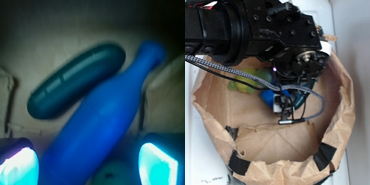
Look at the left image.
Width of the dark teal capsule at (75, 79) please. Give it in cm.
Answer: 2.2 centimetres
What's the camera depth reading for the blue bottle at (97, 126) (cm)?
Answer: 7.4 centimetres
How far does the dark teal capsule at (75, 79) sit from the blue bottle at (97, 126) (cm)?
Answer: 3.0 centimetres
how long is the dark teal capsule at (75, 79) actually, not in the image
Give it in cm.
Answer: 7.1 centimetres
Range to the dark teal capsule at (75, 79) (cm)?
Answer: 8.1 centimetres
